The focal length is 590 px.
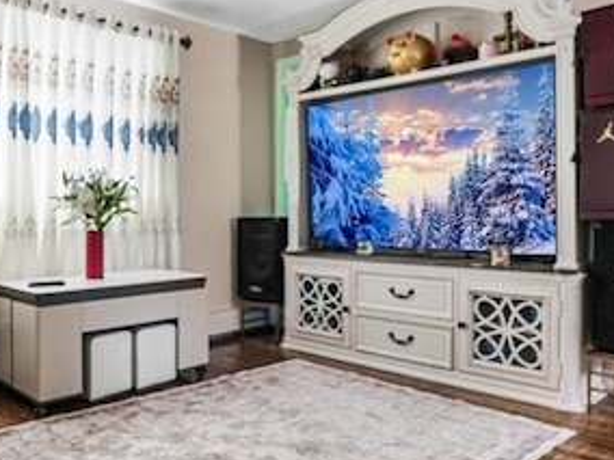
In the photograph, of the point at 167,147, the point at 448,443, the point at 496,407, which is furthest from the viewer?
the point at 167,147

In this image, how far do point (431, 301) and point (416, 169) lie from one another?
886 mm

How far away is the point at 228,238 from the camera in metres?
5.03

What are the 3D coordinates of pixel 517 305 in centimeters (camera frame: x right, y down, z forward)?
(117, 43, 368)

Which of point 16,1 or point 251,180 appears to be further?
point 251,180

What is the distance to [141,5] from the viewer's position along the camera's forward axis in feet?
13.9

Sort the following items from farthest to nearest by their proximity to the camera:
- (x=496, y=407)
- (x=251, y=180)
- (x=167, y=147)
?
(x=251, y=180), (x=167, y=147), (x=496, y=407)

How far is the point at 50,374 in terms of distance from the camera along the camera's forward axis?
2.95 m

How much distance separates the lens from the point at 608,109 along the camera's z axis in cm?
341

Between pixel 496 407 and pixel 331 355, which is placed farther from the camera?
pixel 331 355

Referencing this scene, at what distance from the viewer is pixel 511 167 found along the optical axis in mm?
3824

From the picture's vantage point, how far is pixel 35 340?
293cm

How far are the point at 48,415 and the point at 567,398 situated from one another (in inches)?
110

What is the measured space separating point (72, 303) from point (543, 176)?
2.80 metres

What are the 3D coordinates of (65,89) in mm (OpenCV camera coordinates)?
(-1592, -925, 3645)

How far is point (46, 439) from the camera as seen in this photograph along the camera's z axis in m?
2.65

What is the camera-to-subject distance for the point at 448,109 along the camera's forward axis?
401 cm

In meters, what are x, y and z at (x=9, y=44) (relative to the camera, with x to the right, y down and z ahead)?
(-1.83, -1.14, 3.34)

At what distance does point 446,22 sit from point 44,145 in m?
2.86

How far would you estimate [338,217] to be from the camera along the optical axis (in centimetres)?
455

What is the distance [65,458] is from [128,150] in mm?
2251

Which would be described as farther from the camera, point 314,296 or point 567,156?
point 314,296

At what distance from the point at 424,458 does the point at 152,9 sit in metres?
3.55
